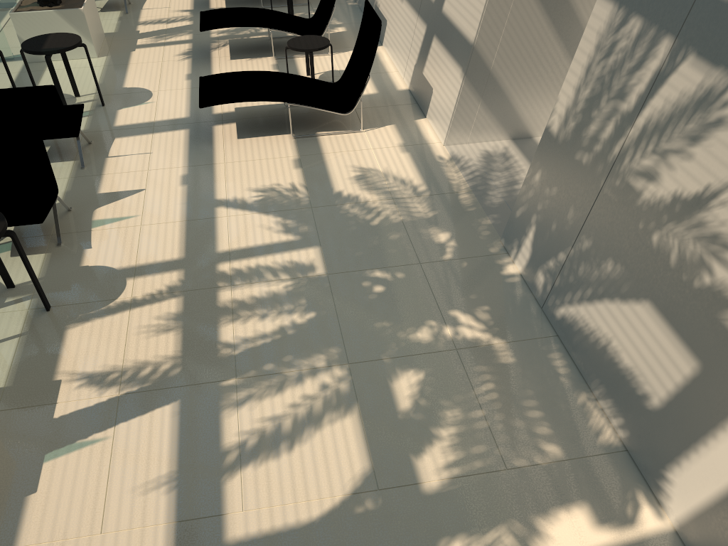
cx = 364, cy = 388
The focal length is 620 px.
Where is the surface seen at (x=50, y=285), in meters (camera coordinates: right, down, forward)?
(-2.68, -0.88, 5.28)

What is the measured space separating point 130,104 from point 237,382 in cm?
543

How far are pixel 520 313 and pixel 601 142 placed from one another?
4.40 feet

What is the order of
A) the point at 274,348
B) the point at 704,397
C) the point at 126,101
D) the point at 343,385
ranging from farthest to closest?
the point at 126,101, the point at 274,348, the point at 343,385, the point at 704,397

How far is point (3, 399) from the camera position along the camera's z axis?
172 inches

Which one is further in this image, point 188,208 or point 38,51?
point 38,51

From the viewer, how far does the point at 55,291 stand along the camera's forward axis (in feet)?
17.1

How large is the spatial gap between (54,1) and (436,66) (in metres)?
5.85

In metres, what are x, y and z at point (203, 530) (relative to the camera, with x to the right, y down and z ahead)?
(-0.93, 0.83, 3.61)

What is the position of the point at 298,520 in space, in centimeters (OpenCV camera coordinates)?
(-38, 78, 365)

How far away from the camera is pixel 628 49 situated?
4.02m

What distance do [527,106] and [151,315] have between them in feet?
15.5

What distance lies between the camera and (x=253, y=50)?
9.29m

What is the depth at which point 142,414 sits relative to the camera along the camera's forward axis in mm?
4242

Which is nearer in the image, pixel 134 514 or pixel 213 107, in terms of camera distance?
pixel 134 514

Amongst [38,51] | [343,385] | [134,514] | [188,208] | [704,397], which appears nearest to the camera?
[704,397]

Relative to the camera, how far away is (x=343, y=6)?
10.8 m

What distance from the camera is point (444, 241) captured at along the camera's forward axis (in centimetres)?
567

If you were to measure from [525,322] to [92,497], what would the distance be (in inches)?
131

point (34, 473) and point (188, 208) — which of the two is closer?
point (34, 473)

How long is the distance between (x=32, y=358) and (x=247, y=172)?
3.14 m

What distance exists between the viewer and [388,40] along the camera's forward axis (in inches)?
357

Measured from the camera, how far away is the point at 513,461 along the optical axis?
3923 millimetres
